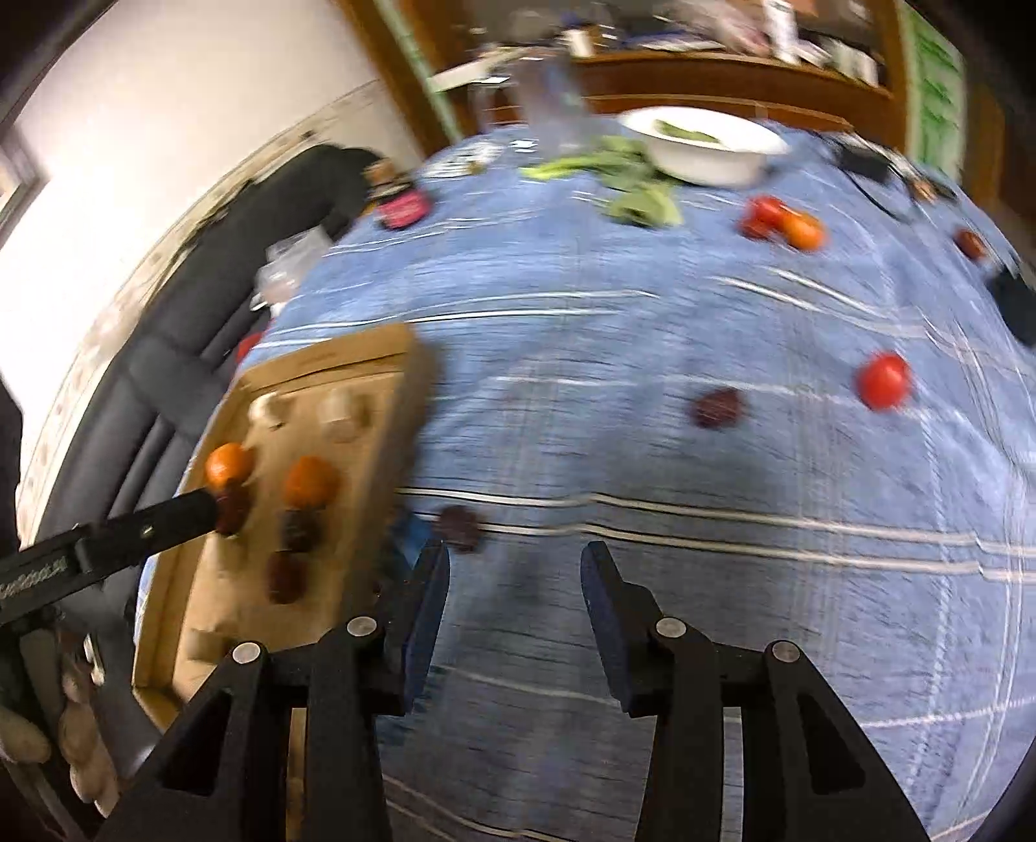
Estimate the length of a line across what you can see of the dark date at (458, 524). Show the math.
Actual span ≈ 2.5 cm
Opposite edges: (442, 508), (478, 545)
Span in the image = sqrt((478 - 442)^2 + (545 - 508)^2) = 52 px
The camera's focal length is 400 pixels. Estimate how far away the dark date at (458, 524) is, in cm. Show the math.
Distance = focal length * actual span / span in the image = 400 * 2.5 / 52 = 19.2 cm
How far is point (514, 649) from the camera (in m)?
0.153
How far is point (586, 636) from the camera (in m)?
0.148
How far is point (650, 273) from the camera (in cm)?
23.8
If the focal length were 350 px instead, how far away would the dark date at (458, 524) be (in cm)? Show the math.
Distance = focal length * actual span / span in the image = 350 * 2.5 / 52 = 16.8 cm
